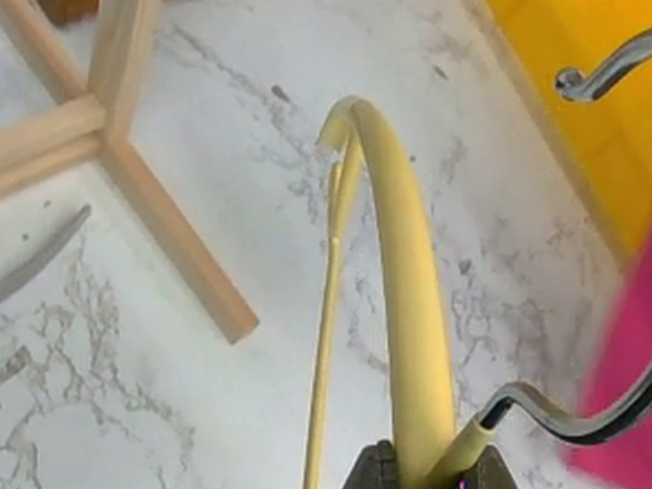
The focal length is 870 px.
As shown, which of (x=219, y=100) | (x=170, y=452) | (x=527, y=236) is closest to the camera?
(x=170, y=452)

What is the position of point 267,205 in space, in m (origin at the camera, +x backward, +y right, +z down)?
(-0.541, -0.034, -0.022)

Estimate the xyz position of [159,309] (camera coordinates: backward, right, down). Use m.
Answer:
(-0.489, -0.090, 0.037)

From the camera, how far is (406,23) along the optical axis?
0.646m

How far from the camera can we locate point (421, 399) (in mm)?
145

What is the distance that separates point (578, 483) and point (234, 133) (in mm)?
312

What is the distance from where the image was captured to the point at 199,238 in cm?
49.3

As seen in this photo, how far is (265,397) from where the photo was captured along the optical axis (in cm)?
48.9

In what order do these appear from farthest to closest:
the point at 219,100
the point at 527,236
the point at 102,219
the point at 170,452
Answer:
the point at 527,236
the point at 219,100
the point at 102,219
the point at 170,452

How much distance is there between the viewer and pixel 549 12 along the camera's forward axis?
2.068ft

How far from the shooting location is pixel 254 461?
471mm

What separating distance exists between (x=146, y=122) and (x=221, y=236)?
0.080 metres

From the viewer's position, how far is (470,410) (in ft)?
1.744

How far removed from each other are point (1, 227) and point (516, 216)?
1.084 feet

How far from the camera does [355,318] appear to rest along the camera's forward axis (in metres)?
0.530

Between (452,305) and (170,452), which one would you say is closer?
(170,452)

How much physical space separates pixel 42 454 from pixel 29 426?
0.016 meters

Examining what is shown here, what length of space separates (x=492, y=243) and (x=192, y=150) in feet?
0.678

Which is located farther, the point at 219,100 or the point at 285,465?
the point at 219,100

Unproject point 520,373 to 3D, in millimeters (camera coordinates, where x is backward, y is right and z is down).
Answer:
(-557, 129, 85)

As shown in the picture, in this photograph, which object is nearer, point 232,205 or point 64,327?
point 64,327

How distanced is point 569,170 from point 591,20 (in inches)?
6.08

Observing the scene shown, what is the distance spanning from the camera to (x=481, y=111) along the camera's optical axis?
2.099ft
